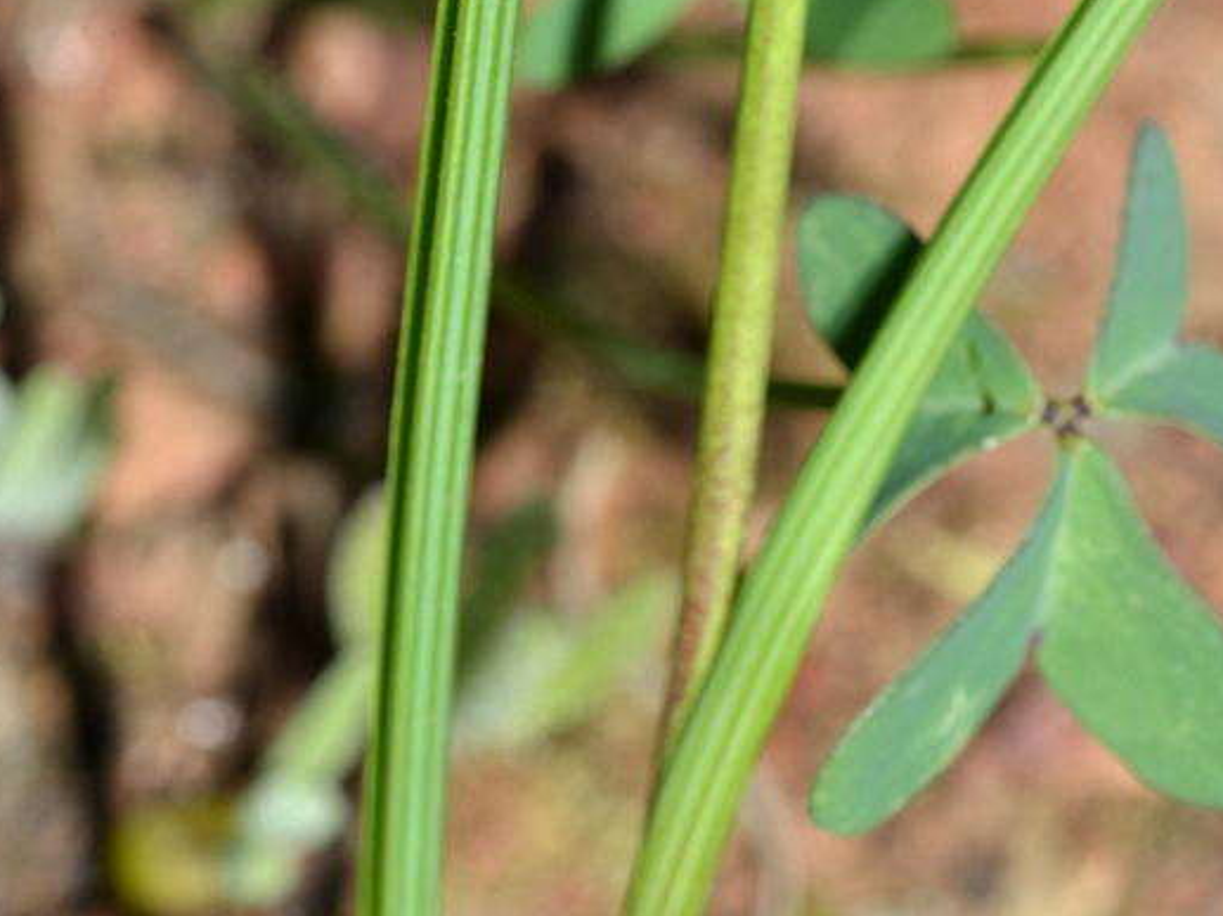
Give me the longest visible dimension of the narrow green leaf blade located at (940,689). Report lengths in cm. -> 1.6
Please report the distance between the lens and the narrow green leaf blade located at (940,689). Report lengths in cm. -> 16.9
